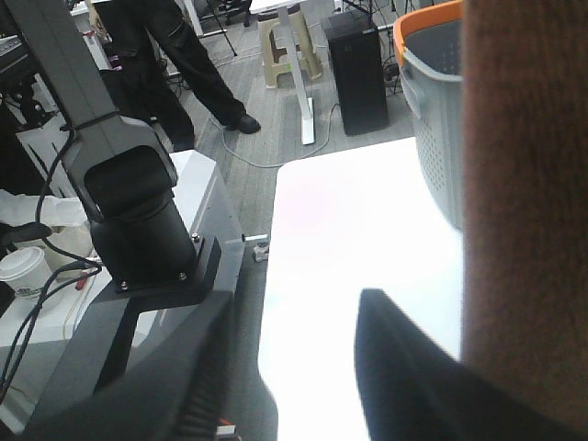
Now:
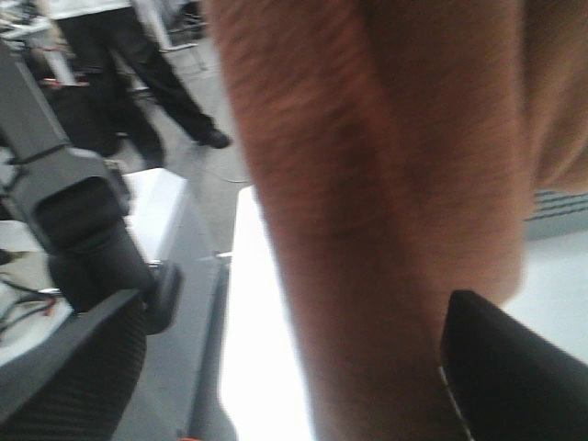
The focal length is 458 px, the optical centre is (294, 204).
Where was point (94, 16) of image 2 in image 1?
[132, 1]
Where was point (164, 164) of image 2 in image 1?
[195, 147]
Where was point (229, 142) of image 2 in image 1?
[257, 128]
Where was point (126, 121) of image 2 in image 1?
[157, 105]
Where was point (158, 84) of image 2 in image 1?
[191, 69]
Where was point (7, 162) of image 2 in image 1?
[61, 128]
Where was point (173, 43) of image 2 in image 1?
[203, 29]
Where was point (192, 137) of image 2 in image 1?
[221, 122]
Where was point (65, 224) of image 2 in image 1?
[115, 191]
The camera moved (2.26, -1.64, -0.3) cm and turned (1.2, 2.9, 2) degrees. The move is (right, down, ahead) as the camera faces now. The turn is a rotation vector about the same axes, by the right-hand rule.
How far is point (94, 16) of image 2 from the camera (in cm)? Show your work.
Match in image 1: (132, 1)
Lens distortion: small
Without the rotation = (132, 1) rotated by (-1.2, -2.9, -2) degrees = (100, 15)
Parallax in x = 100 - 94 = 6 px, too small to triangulate
Depth by eye ~ 249.7 cm
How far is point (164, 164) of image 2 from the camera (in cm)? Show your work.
Match in image 1: (195, 147)
Lens distortion: small
Without the rotation = (195, 147) rotated by (-1.2, -2.9, -2) degrees = (169, 160)
Parallax in x = 169 - 164 = 5 px, too small to triangulate
Depth by eye ~ 289.1 cm
